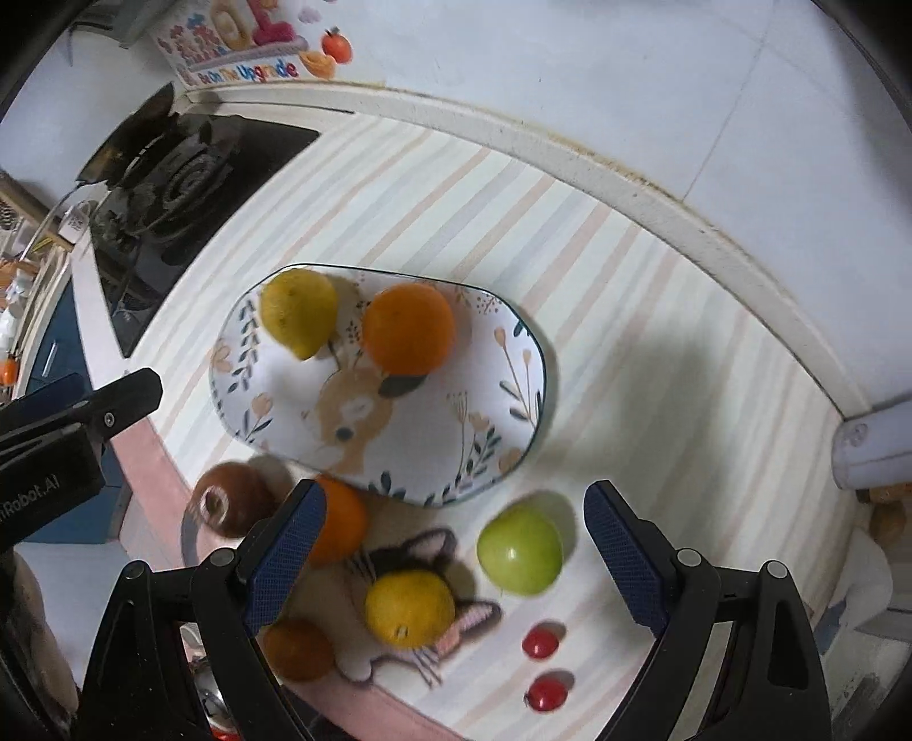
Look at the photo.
Question: To get the yellow fruit near 299,304 onto the oval patterned plate near 428,441, is the required image direction down or up?
Options: down | up
Answer: down

Question: Considering the location of the orange near 410,325, what displacement along the camera's left/right, up/down and forward/back would the yellow fruit near 299,304 need to reach it?
Options: 3 in left, then 1 in down, then 0 in back | 3 in right, then 1 in down, then 0 in back
Answer: 3 in right, then 1 in down, then 0 in back

Question: With the gripper camera view in mind, would the orange near 410,325 be wider than 6 in?
Options: Yes | No
Answer: No

